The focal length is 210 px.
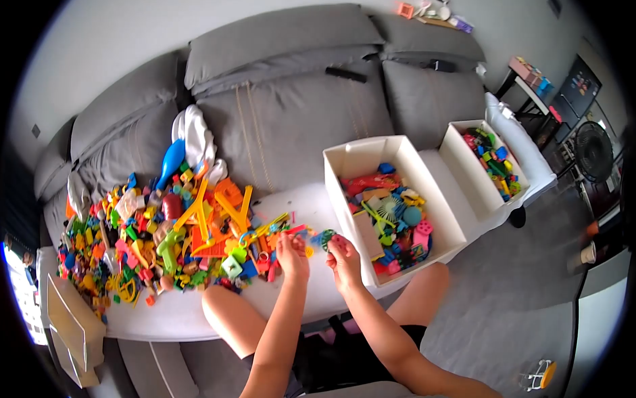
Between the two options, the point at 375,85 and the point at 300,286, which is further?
the point at 375,85

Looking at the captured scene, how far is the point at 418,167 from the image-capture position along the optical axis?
61.6cm

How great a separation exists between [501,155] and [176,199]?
1.275 m

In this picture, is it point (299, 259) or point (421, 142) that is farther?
point (421, 142)

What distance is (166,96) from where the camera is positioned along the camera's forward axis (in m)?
0.535

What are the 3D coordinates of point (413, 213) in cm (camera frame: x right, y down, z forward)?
(30.1, 4.6, 60.5)

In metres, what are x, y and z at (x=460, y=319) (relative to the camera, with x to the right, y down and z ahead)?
(0.830, 0.701, 0.849)

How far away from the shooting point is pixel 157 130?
0.554 meters

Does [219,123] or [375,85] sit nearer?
[219,123]

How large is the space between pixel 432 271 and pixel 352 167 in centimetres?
42.5

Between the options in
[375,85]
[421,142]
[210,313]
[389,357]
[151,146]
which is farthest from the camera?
[421,142]

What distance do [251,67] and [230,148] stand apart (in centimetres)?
29.6

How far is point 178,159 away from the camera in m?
0.579

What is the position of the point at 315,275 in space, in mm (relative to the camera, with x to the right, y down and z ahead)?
(-8, 221, 577)

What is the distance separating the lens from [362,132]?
0.693 metres

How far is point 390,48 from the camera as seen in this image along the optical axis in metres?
0.650

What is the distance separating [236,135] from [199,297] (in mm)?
553

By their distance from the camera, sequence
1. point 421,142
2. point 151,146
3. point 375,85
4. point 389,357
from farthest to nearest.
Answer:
1. point 421,142
2. point 375,85
3. point 151,146
4. point 389,357

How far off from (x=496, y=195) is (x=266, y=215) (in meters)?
0.841

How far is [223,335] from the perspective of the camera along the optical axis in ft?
1.474

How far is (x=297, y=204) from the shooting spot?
721 millimetres

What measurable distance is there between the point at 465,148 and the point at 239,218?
857 millimetres

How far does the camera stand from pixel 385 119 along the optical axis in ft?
2.513
